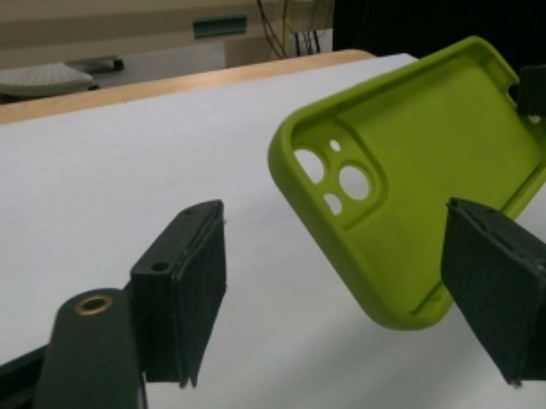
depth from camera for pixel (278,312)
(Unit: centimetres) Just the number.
21.8

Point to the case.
(417,169)

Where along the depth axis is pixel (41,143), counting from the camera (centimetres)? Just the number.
34.7

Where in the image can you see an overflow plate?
Not in the image.

